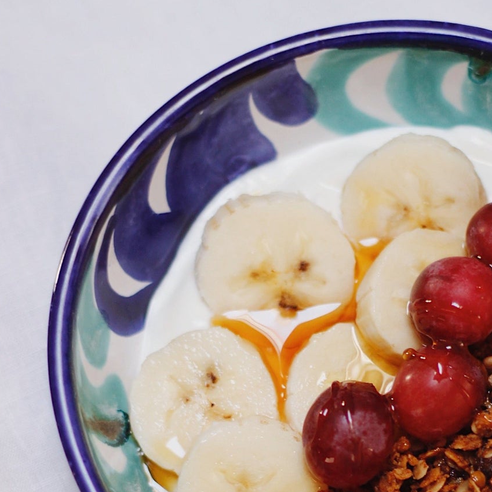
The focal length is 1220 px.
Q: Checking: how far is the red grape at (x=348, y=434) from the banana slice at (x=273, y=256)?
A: Roughly 2 inches in a straight line.
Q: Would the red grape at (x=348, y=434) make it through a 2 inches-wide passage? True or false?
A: true
